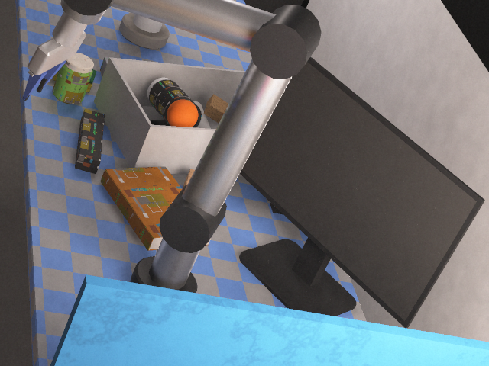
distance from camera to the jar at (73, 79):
2.51 m
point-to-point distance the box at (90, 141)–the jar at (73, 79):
0.19 m
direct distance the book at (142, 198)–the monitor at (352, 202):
0.43 m
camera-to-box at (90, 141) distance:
2.40 m
